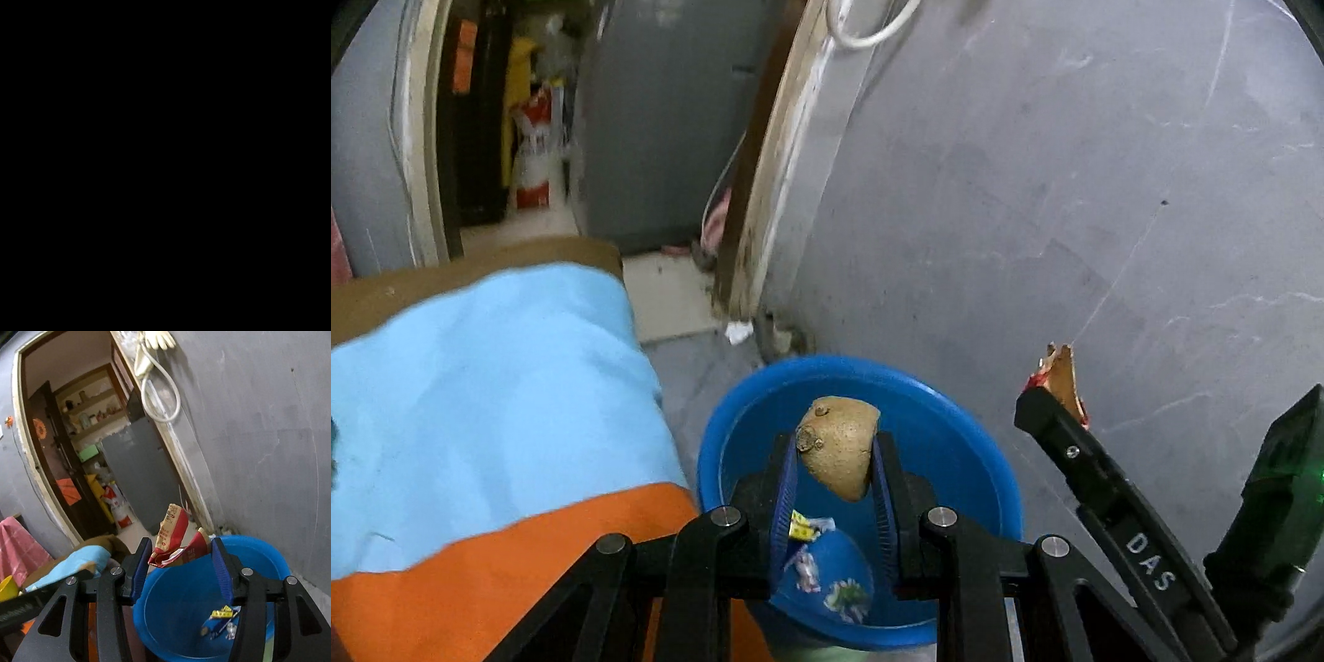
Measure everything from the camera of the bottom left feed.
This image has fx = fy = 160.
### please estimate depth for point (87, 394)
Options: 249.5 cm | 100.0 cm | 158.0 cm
158.0 cm

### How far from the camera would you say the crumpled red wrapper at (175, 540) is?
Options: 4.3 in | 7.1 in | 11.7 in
4.3 in

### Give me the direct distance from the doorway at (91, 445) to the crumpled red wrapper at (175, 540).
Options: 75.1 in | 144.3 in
75.1 in

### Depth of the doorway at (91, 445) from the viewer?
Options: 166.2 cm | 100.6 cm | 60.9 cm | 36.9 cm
166.2 cm

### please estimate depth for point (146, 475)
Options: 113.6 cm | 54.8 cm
113.6 cm

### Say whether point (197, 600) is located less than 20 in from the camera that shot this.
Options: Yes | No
Yes

